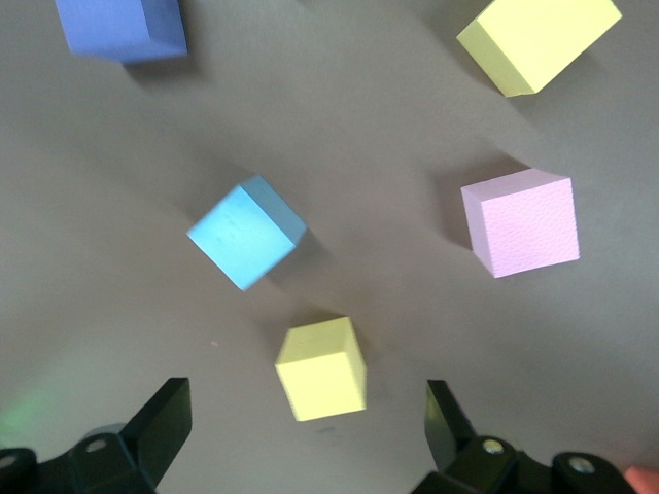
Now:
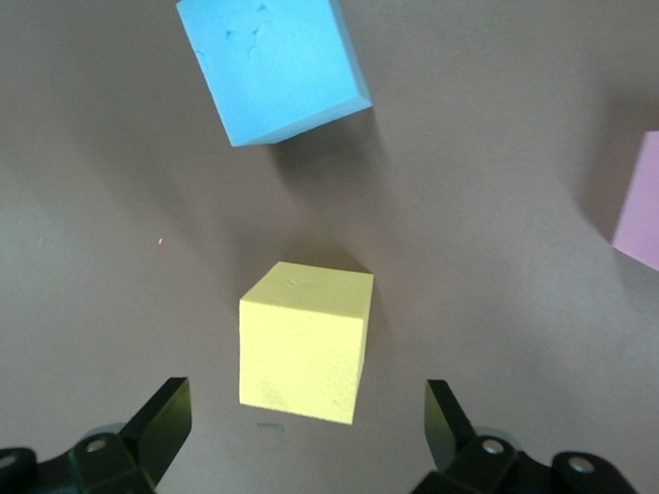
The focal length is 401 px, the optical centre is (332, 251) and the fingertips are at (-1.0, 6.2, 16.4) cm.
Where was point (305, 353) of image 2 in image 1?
[322, 380]
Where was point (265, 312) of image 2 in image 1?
[292, 366]
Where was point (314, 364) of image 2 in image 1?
[330, 385]
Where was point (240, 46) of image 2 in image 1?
[227, 242]
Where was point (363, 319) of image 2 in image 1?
[346, 350]
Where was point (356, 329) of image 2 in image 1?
[344, 358]
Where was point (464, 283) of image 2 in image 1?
[403, 302]
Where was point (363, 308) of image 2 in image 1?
[345, 343]
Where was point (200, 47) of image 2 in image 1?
[205, 248]
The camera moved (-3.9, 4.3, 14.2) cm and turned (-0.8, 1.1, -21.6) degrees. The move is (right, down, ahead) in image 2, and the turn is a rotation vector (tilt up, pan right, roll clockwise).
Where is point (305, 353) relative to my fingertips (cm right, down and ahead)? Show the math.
Same point in image 1: (322, 380)
Lens distortion: small
Without the rotation = (322, 380) rotated by (0.8, -1.1, 21.6) degrees = (269, 360)
Disparity in x = 269 - 305 = -36 px
Pixels from centre = 269 - 332 = -63 px
Depth = (focal length × move right - pixels from centre × move ahead) / disparity = (401 × (-3.9) - (-63) × 14.2) / (-36) = (-1563.9 - (-894.6)) / (-36) = -669.3 / (-36) = 18.6 cm
Right of the camera = (x - centre x) × depth / focal length = (305 - 332) × 18.6 / 401 = -1.3 cm
Down from the camera = (y - centre y) × depth / focal length = (353 - 251) × 18.6 / 401 = 4.7 cm
Offset = (right, down, depth) - fingertips = (-1.3, 4.7, 18.6) - (-1.0, 6.2, 16.4) = (-0.3, -1.5, 2.2) cm
Between the fingers? no
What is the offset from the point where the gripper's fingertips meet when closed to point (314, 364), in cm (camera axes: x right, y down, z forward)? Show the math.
Same point in image 1: (330, 385)
Lens distortion: small
Without the rotation = (330, 385) rotated by (0.8, -1.1, 21.6) degrees = (274, 368)
Disparity in x = 274 - 314 = -40 px
Pixels from centre = 274 - 332 = -58 px
Depth = (focal length × move right - pixels from centre × move ahead) / disparity = (401 × (-3.9) - (-58) × 14.2) / (-40) = (-1563.9 - (-823.6)) / (-40) = -740.3 / (-40) = 18.5 cm
Right of the camera = (x - centre x) × depth / focal length = (314 - 332) × 18.5 / 401 = -0.8 cm
Down from the camera = (y - centre y) × depth / focal length = (364 - 251) × 18.5 / 401 = 5.2 cm
Offset = (right, down, depth) - fingertips = (-0.8, 5.2, 18.5) - (-1.0, 6.2, 16.4) = (0.2, -1.0, 2.1) cm
Between the fingers? no
